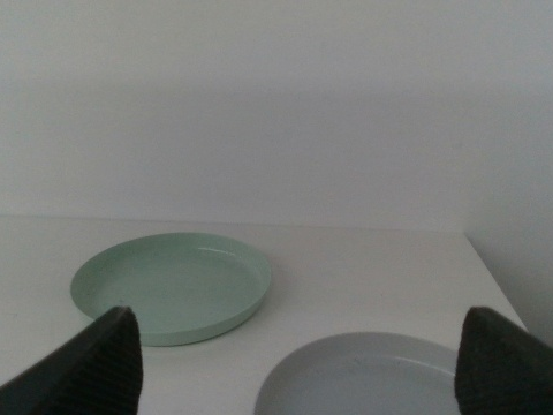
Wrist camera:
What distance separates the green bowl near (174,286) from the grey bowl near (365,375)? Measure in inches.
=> About 8.5 in.
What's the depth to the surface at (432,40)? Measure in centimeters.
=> It's roughly 58.8 cm from the lens.
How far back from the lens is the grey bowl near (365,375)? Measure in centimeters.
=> Roughly 41.0 cm.
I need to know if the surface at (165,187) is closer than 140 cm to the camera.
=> Yes
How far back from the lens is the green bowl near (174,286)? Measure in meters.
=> The camera is 0.529 m from the green bowl near (174,286).
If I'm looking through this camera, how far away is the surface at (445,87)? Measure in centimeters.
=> I'd say 60.7 cm.
